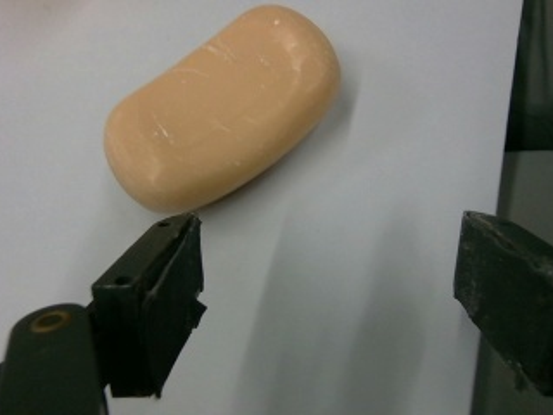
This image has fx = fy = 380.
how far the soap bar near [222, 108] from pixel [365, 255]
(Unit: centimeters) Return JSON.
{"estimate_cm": 7.5}
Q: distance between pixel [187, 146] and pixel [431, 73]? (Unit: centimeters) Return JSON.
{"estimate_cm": 10.1}
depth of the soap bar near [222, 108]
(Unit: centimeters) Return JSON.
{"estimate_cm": 13.9}
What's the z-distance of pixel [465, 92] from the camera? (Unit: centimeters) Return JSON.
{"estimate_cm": 14.3}
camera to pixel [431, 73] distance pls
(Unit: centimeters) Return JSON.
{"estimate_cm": 14.9}
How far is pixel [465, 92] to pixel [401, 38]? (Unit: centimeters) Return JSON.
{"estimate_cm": 3.7}
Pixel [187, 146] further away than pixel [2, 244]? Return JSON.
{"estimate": false}
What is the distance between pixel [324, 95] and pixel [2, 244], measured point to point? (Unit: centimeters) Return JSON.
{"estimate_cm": 15.4}
